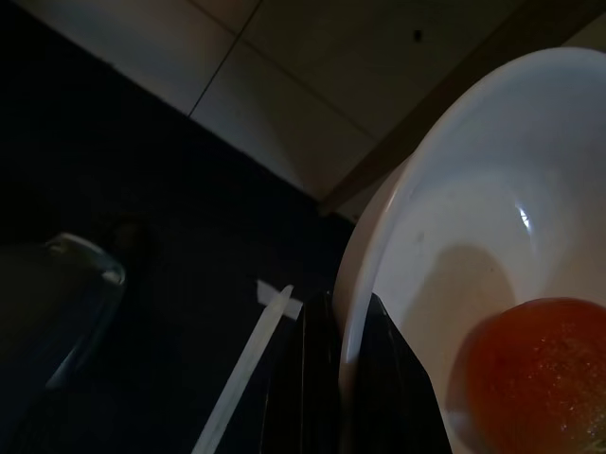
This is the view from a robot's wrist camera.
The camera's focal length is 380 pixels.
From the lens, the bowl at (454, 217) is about 132 mm away.
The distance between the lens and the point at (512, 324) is 128 mm.
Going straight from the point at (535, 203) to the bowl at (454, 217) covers 39 mm.
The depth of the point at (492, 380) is 123 mm.
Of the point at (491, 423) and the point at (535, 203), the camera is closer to the point at (491, 423).
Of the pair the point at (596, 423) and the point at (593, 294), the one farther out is the point at (593, 294).
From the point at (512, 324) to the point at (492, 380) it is 20 mm.
